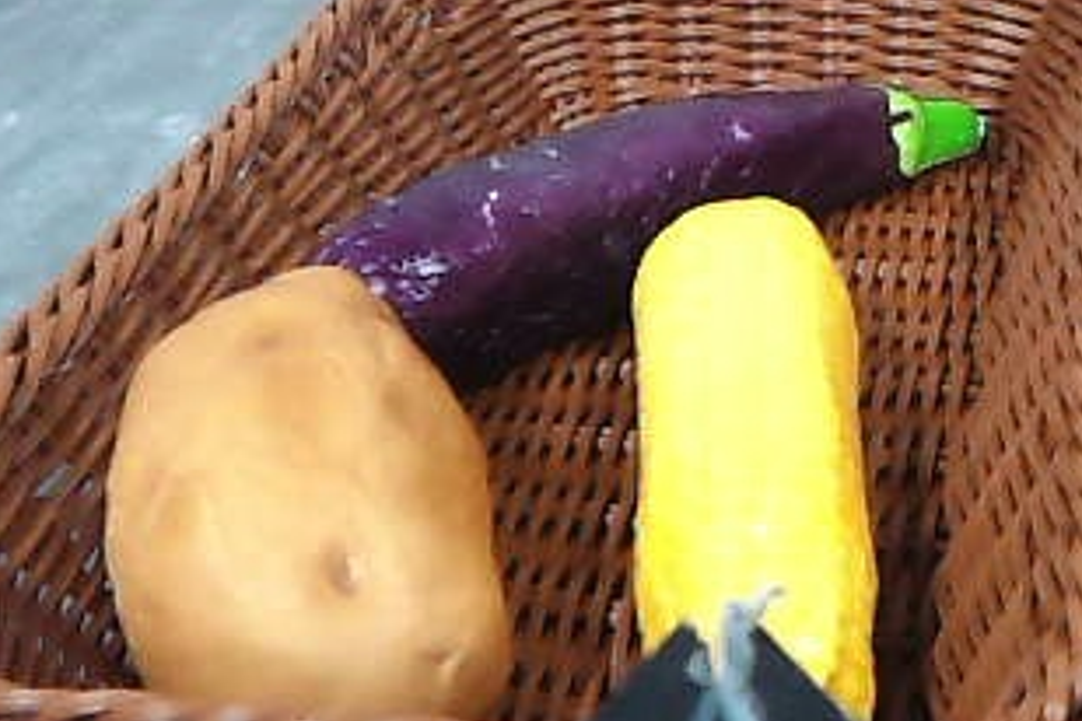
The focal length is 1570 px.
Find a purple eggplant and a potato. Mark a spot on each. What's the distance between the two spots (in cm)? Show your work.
Purple eggplant: pixel (505, 260), depth: about 30.5 cm
Potato: pixel (302, 565), depth: about 22.2 cm
Gap across the image: about 5.0 cm
Depth gap = 30.5 - 22.2 = 8.3 cm
Distance = sqrt(gap across the image^2 + depth gap^2) = sqrt(5.0^2 + 8.3^2) = 9.7 cm
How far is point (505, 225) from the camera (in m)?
0.306
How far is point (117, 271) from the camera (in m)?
0.285
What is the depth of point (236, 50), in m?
0.499
